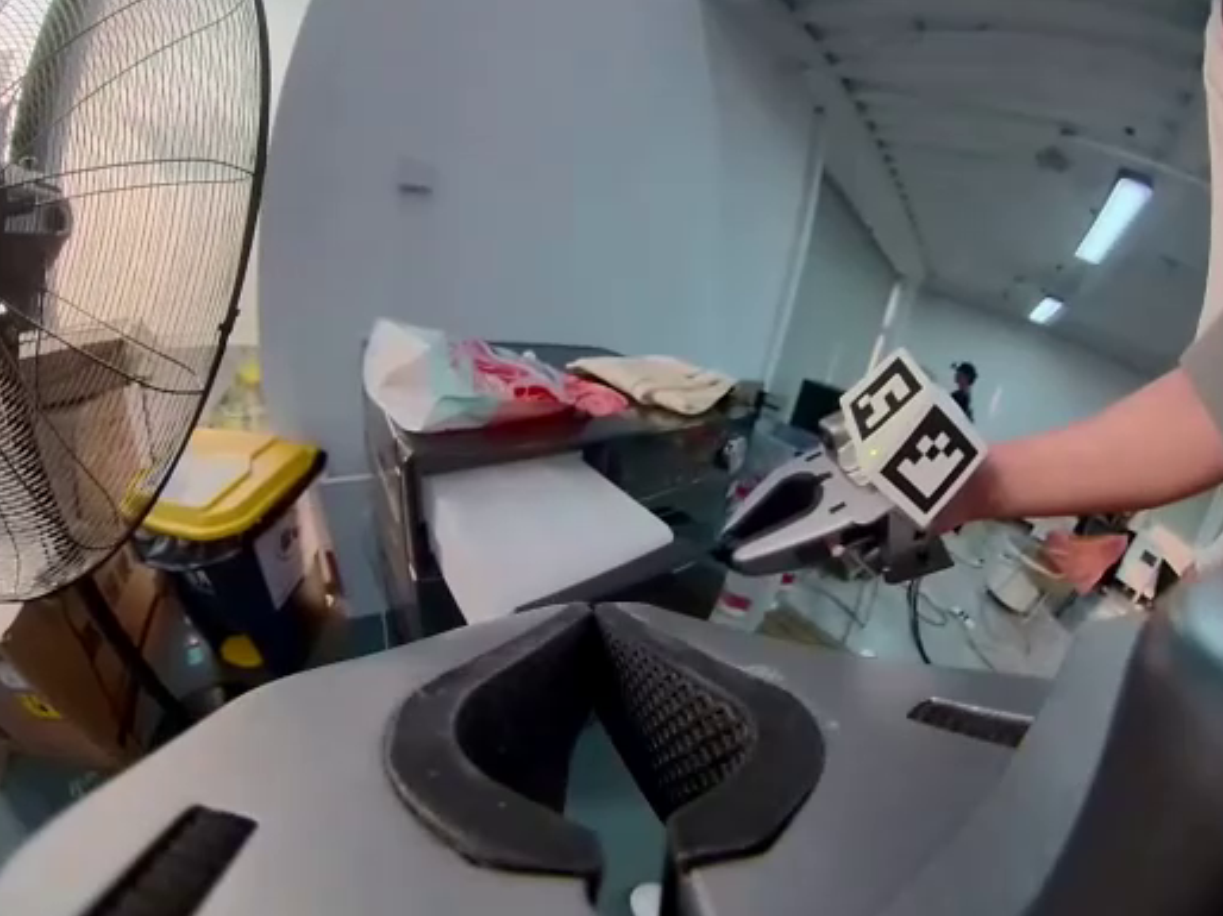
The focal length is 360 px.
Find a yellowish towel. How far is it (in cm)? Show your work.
Pixel: (660, 381)
Edge pixels: (578, 359), (721, 397)
Apparent size = √((721 - 578)² + (397 - 359)²) = 148 px
Real size ≈ 23.8 cm
Distance from the camera = focal length × real size / apparent size = 360 × 23.8 / 148 = 57.9 cm
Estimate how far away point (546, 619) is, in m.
0.096
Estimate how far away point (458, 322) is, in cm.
95.2
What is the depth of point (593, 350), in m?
0.883
